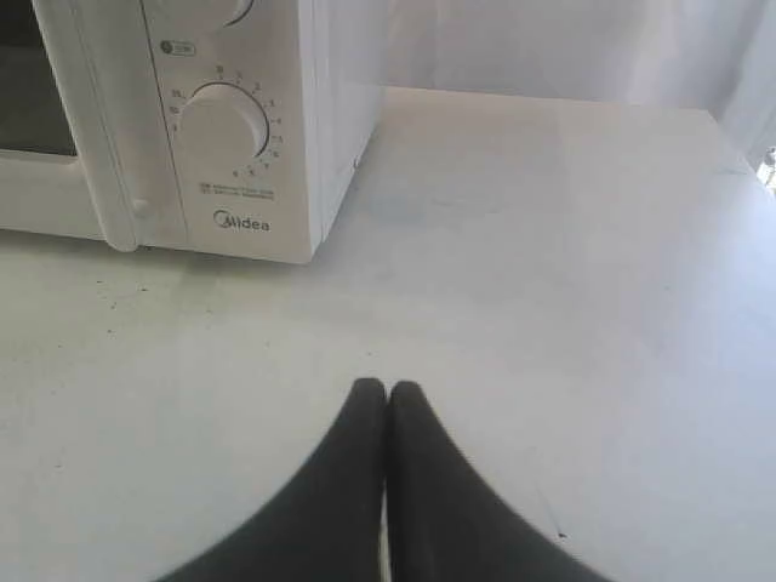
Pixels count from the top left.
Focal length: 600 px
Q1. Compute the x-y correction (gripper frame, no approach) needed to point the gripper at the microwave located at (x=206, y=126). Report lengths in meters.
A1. 0.093 metres left / 0.029 metres up.

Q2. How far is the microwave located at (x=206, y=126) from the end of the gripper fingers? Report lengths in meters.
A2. 0.244 metres.

